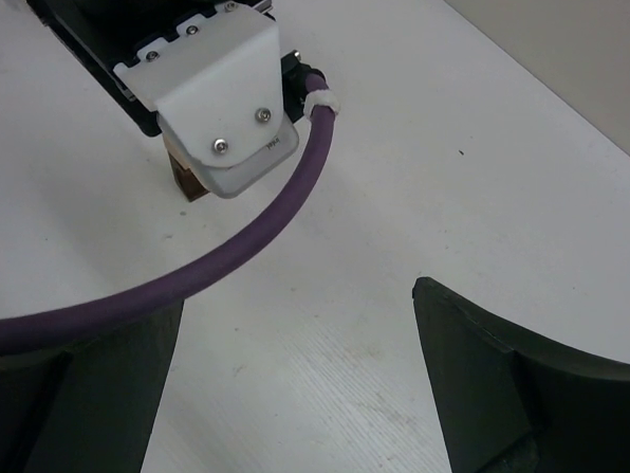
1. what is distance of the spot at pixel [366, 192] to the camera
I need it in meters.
About 0.447 meters.
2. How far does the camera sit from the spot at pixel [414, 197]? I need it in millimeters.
About 455 millimeters.
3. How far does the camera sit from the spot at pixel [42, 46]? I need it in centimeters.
About 44.8 centimeters.
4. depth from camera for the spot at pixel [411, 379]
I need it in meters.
About 0.376 meters.
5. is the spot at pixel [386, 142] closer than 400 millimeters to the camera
No.
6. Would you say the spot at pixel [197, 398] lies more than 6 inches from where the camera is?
Yes.
